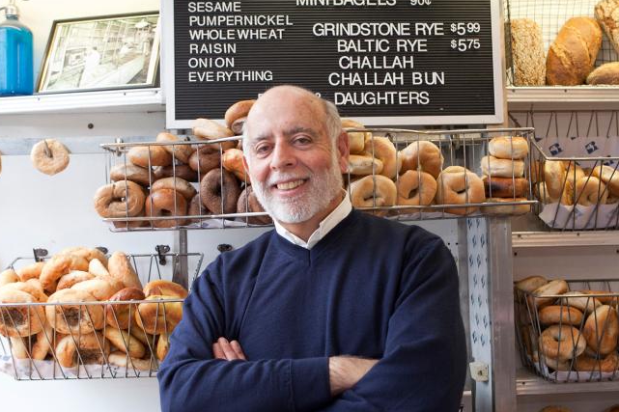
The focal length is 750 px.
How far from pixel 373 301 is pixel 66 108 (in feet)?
4.26

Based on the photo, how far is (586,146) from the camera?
2.56m

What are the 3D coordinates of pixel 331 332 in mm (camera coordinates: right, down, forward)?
(46, 261, 1543)

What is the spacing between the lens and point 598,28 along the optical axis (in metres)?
2.53

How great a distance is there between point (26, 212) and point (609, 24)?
79.8 inches

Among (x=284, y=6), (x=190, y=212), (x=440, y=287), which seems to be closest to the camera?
(x=440, y=287)

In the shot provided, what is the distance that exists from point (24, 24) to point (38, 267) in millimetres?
871

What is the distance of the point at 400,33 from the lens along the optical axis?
7.56ft

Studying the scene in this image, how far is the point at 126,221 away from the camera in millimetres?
1904

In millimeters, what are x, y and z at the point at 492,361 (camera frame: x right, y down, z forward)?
(550, 466, 2229)

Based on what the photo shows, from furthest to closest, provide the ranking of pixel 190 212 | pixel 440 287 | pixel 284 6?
pixel 284 6, pixel 190 212, pixel 440 287

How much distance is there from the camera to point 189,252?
7.97ft

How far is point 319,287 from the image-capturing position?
160 centimetres

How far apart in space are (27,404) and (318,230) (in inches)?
54.1

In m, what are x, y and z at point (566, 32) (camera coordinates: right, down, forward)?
(0.86, -0.58, 2.49)

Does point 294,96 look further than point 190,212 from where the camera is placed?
No

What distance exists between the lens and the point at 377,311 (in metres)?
1.54

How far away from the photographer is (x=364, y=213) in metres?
1.76

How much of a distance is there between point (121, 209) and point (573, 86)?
4.73ft

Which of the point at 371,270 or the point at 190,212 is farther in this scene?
the point at 190,212

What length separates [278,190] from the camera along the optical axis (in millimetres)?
1605

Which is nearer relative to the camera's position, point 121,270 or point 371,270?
point 371,270

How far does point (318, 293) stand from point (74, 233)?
1173mm
